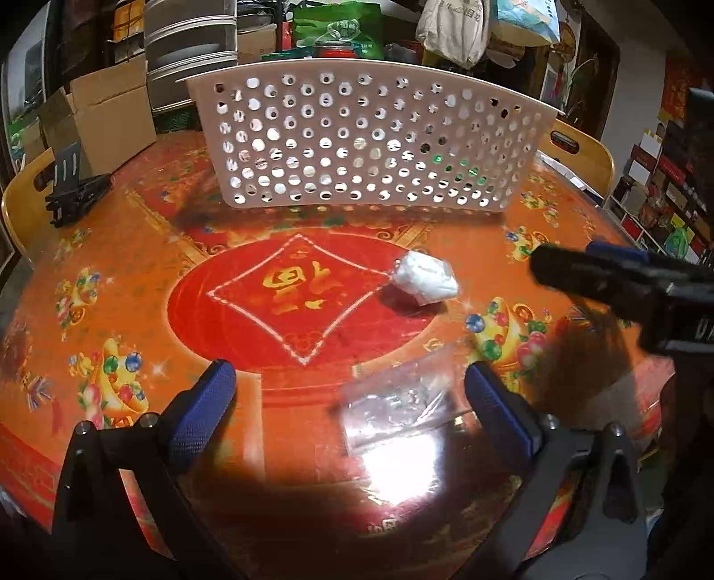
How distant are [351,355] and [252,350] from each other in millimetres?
52

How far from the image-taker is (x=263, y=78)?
0.416ft

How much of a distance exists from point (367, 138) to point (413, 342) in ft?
0.435

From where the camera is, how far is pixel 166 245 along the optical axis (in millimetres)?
190

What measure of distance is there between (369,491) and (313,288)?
0.118 metres

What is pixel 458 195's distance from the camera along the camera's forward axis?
21.0cm

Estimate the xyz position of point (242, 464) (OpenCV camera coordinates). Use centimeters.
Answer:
(-4.7, 8.0, 9.5)

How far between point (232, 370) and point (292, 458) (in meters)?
0.048

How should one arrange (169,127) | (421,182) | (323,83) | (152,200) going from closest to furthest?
(323,83), (421,182), (152,200), (169,127)

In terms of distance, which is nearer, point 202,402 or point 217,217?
point 202,402

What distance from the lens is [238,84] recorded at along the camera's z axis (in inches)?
5.00

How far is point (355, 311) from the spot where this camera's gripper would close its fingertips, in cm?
3.2

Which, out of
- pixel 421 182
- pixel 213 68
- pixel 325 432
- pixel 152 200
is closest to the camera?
pixel 325 432

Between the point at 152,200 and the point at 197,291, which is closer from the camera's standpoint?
the point at 197,291

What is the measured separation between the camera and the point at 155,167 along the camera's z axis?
0.316 metres

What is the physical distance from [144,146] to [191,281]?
0.468 m

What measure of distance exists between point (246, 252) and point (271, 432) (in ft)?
0.410

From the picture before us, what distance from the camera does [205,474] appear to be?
0.088m

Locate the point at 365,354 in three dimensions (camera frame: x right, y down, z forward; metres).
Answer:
(0.008, 0.037, 0.138)

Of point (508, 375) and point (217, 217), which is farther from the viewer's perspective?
point (217, 217)

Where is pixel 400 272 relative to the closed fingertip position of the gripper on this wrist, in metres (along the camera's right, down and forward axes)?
(0.027, -0.040, 0.015)

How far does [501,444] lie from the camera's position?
2.80 inches

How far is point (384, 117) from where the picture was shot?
0.500 feet

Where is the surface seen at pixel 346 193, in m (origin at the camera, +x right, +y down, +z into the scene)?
(-0.002, -0.069, 0.204)

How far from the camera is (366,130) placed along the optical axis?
0.161 m

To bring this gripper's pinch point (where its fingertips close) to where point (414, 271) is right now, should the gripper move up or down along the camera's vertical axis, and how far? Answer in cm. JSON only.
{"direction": "up", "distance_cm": 4.1}

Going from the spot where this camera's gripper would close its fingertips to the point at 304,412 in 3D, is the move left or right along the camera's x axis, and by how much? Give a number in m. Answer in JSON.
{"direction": "left", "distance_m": 0.021}
